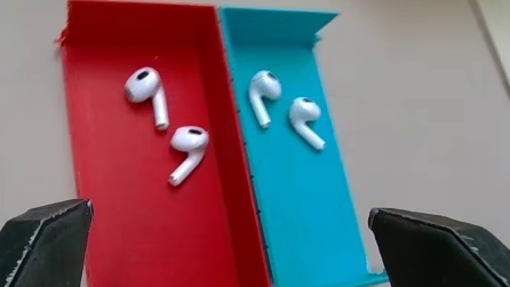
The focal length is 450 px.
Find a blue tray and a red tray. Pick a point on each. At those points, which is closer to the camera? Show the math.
Blue tray: at (316, 252), depth ~ 23.5 cm
Red tray: at (176, 258), depth ~ 21.1 cm
Compare the depths: 21.1 < 23.5
Closer to the camera: red tray
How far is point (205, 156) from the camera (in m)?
0.229
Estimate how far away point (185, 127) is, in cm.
22.3
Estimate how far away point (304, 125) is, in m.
0.249
